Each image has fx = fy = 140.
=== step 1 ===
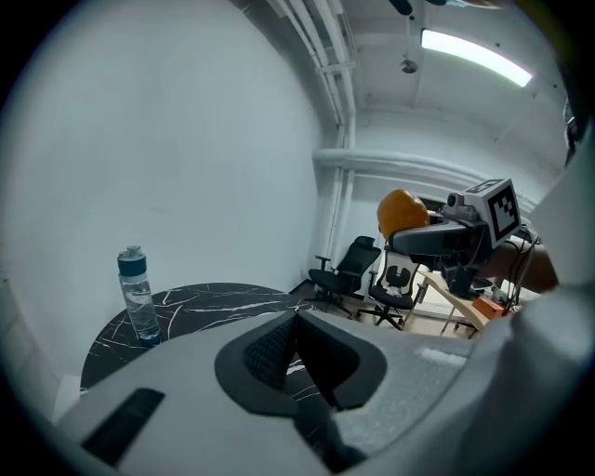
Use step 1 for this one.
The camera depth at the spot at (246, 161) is 3 feet.
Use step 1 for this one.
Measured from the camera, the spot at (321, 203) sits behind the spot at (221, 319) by 6 feet.
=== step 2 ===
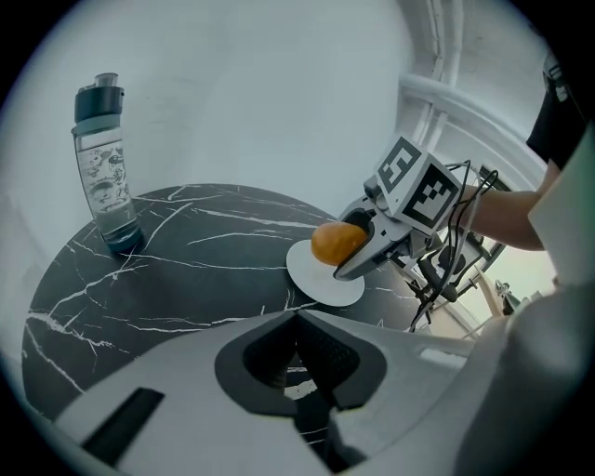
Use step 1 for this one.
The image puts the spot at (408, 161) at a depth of 4 feet.
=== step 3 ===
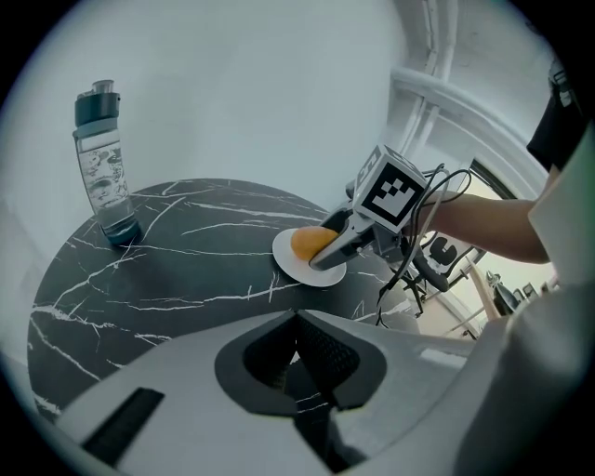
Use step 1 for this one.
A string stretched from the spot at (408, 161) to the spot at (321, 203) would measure 4 feet.
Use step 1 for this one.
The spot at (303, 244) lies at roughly 7 feet from the camera.
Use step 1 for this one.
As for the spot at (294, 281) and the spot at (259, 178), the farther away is the spot at (294, 281).
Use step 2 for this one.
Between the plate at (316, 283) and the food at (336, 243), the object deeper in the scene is the plate.
